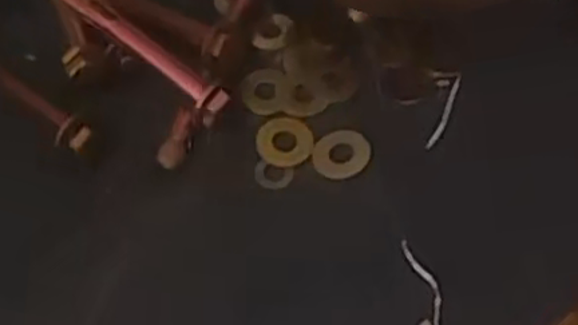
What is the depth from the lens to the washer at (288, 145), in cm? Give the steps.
Edges: (255, 142), (314, 142)
Physical size across the view: about 2.5 cm
Size in pixels = 314 - 255 = 59 px
Focal length: about 870 px
Depth = focal length * physical size / size in pixels = 870 * 2.5 / 59 = 36.9 cm
